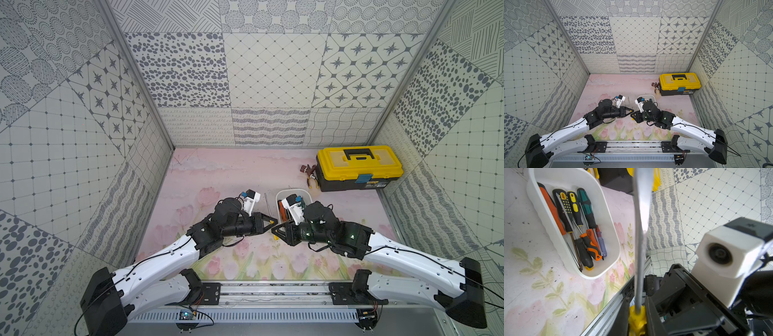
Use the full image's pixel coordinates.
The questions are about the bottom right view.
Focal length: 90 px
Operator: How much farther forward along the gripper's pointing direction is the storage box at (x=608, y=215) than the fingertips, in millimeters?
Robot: 253mm.
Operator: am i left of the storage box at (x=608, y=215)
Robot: No.
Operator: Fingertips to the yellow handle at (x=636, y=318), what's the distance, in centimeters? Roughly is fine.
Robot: 3cm.
